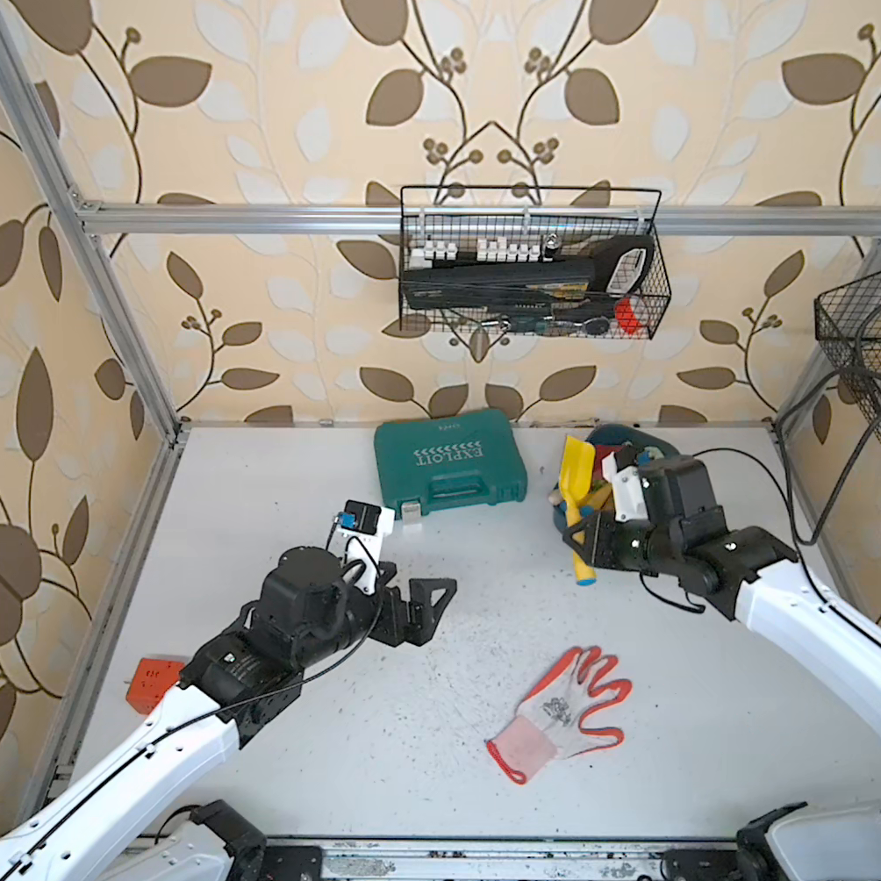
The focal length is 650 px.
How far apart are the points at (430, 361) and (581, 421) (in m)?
0.32
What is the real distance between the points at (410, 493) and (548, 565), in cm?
25.4
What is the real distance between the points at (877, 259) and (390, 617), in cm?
91.1
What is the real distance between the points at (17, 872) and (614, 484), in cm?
64.4
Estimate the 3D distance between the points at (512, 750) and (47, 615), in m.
0.67
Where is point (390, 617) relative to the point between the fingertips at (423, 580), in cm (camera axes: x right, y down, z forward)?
-3.0, 2.3, -10.3
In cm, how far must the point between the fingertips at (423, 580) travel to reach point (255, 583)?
24.2
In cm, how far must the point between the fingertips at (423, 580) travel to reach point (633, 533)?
24.3
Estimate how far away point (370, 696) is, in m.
0.90
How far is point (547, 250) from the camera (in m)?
0.84
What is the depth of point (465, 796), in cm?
82.4
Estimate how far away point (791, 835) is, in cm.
62.1
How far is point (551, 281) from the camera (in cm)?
83.8
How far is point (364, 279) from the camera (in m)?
1.02
